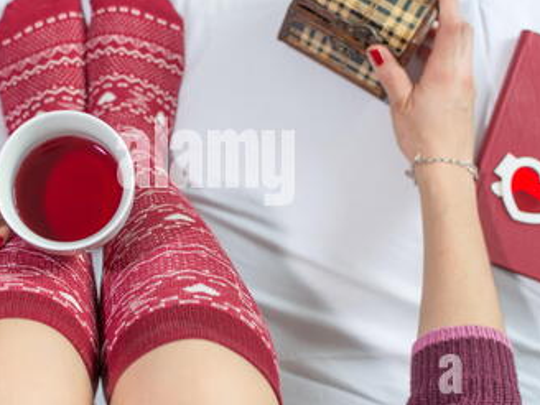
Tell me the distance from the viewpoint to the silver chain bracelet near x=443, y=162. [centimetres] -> 99.4 cm.
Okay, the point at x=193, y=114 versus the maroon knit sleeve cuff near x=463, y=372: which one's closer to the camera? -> The maroon knit sleeve cuff near x=463, y=372.
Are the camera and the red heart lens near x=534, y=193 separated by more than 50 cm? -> Yes.
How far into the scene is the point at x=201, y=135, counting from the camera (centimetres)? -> 107.3 cm.
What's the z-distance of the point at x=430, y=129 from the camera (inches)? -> 39.2 in.
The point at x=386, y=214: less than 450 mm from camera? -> No.
